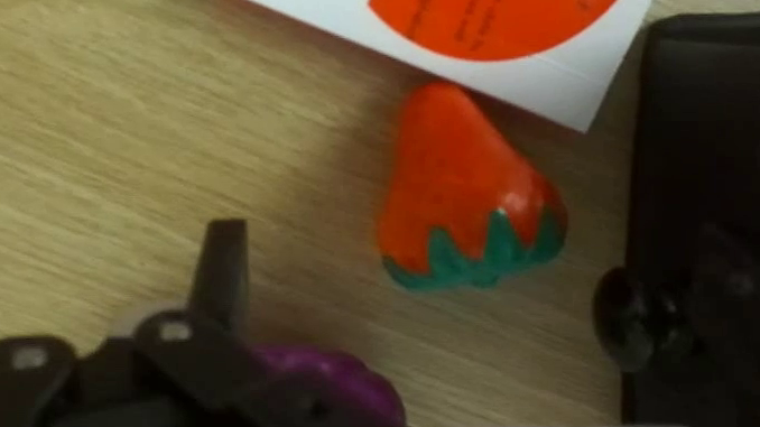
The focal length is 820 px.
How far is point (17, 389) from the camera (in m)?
0.100
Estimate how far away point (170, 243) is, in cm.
21.5
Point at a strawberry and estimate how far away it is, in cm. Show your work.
Position in the image: (473, 211)
Edges: (392, 177), (565, 214)
Size in pixels = sqrt((565 - 392)^2 + (214 - 177)^2) = 177 px
Physical size: about 4.0 cm
Depth = focal length * physical size / size in pixels = 820 * 4.0 / 177 = 18.5 cm
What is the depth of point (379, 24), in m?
0.196
